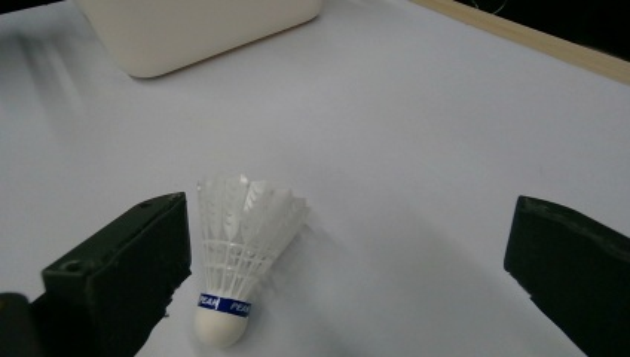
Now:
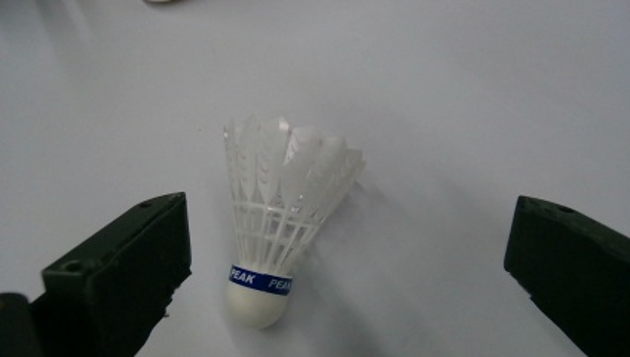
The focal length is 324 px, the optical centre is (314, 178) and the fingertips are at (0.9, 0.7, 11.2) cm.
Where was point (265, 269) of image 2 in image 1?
[229, 294]
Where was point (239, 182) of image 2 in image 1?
[209, 224]
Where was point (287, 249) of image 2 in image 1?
[246, 277]
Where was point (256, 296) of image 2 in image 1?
[220, 317]
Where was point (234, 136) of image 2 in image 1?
[205, 188]
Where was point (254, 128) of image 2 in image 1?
[221, 182]
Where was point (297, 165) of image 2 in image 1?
[254, 210]
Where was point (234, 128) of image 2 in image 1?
[205, 182]
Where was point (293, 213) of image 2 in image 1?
[251, 248]
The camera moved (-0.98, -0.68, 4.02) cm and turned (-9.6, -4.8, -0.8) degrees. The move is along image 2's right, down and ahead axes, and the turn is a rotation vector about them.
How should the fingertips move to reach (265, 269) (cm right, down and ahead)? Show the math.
In image 1: (229, 294)
Lens distortion: small
Corrected for the turn = (229, 294) rotated by (9.6, 4.8, 0.8) degrees = (259, 233)
Disparity in y = 233 - 269 = -36 px
Pixels from centre = 233 - 178 = 55 px
Depth = (focal length × move down - pixels from centre × move ahead) / disparity = (324 × (-0.68) - 55 × 4.02) / (-36) = (-220.32 - 221.1) / (-36) = -441.42 / (-36) = 12.3 cm
Right of the camera = (x - centre x) × depth / focal length = (265 - 314) × 12.3 / 324 = -1.9 cm
Down from the camera = (y - centre y) × depth / focal length = (269 - 178) × 12.3 / 324 = 3.5 cm
From the fingertips = (right, down, depth) - fingertips = (-1.9, 3.5, 12.3) - (0.9, 0.7, 11.2) = (-2.8, 2.8, 1.1) cm
Between the fingers? no
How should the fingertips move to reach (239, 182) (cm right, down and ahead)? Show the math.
In image 1: (209, 224)
Lens distortion: small
Corrected for the turn = (209, 224) rotated by (9.6, 4.8, 0.8) degrees = (239, 168)
Disparity in y = 168 - 182 = -14 px
Pixels from centre = 168 - 178 = -10 px
Depth = (focal length × move down - pixels from centre × move ahead) / disparity = (324 × (-0.68) - (-10) × 4.02) / (-14) = (-220.32 - (-40.2)) / (-14) = -180.12 / (-14) = 12.9 cm
Right of the camera = (x - centre x) × depth / focal length = (239 - 314) × 12.9 / 324 = -3.0 cm
Down from the camera = (y - centre y) × depth / focal length = (182 - 178) × 12.9 / 324 = 0.2 cm
From the fingertips = (right, down, depth) - fingertips = (-3.0, 0.2, 12.9) - (0.9, 0.7, 11.2) = (-3.9, -0.5, 1.7) cm
Between the fingers? no
